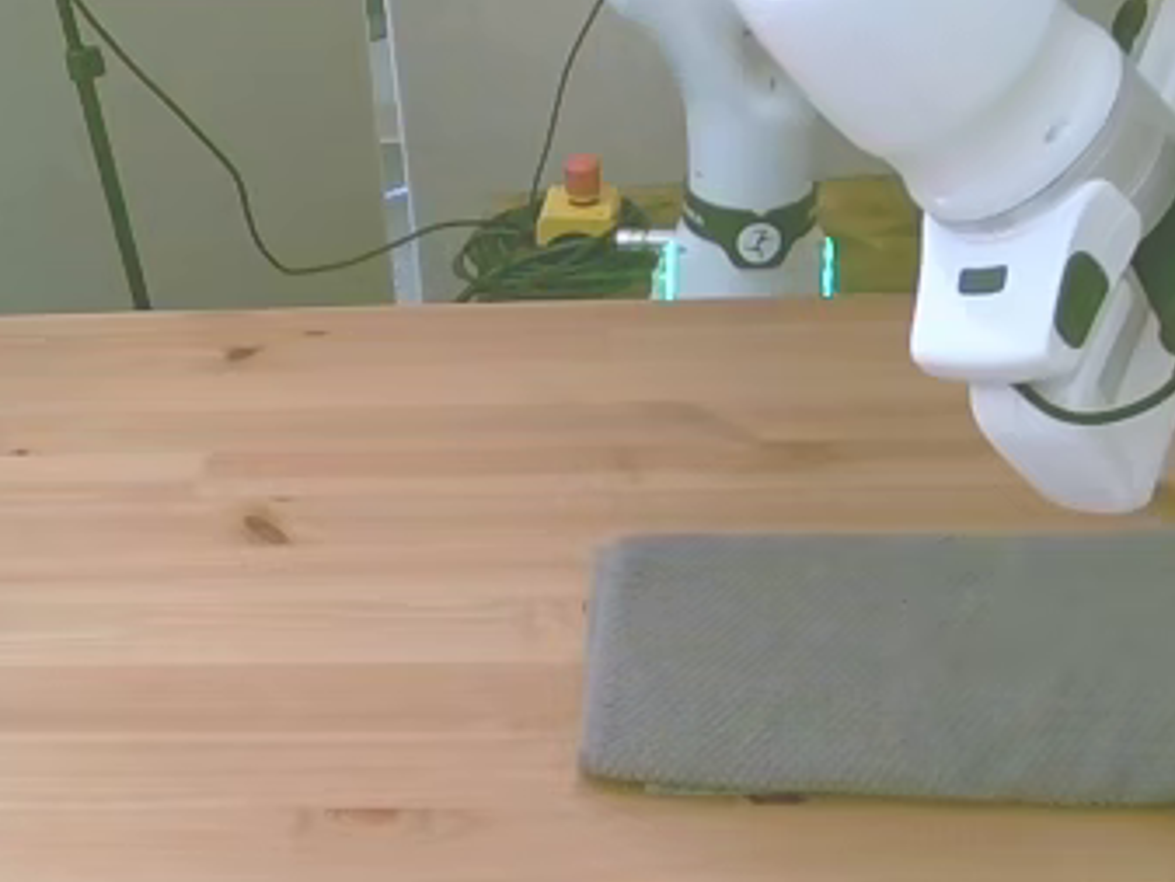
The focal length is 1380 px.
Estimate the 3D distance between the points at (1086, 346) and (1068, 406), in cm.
2.2
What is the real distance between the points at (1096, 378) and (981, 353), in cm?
5.3
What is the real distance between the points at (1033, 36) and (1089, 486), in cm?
16.8
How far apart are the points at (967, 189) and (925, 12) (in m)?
0.074
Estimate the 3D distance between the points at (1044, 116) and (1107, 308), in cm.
7.7
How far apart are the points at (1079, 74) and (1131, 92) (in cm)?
2.5
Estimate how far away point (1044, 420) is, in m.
0.496
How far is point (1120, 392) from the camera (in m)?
0.514
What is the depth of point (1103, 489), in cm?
50.9
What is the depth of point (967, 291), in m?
0.502
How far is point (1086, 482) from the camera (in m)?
0.510
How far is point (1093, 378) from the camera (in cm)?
50.9
